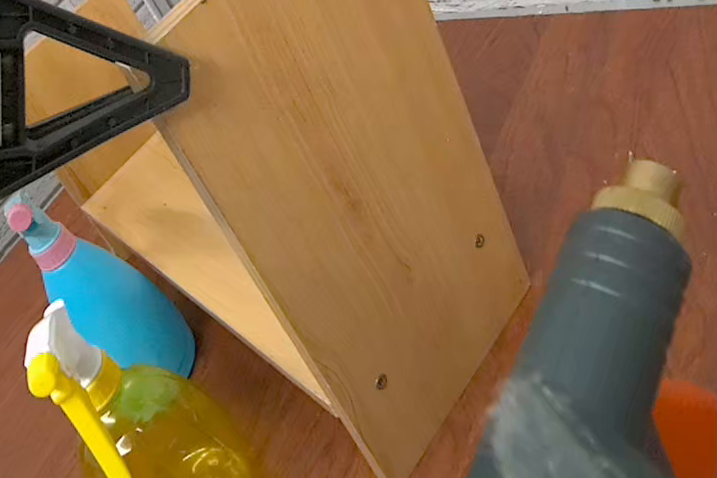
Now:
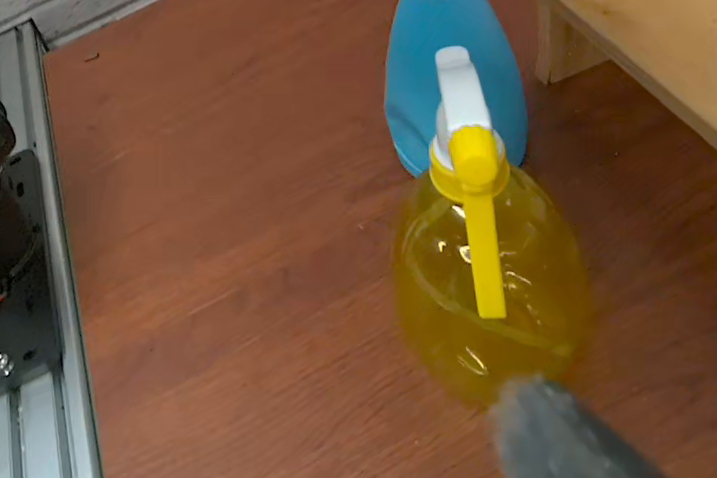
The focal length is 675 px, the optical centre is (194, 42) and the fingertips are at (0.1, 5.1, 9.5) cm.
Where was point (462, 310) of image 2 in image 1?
out of view
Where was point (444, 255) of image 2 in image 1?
[135, 460]
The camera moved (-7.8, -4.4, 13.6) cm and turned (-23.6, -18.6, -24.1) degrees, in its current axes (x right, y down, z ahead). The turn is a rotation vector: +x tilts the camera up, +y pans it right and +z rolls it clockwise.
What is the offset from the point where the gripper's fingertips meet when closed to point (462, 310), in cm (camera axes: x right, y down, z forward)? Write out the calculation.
In image 1: out of view, so can't triangulate
Depth ≈ 30.9 cm
Right of the camera ≈ 12.4 cm
Down from the camera ≈ 11.5 cm
From the fingertips = (right, down, depth) - fingertips = (12.4, 11.5, 30.9) - (0.1, 5.1, 9.5) = (12.3, 6.4, 21.4) cm
Would the fingertips close on that exact spot? no
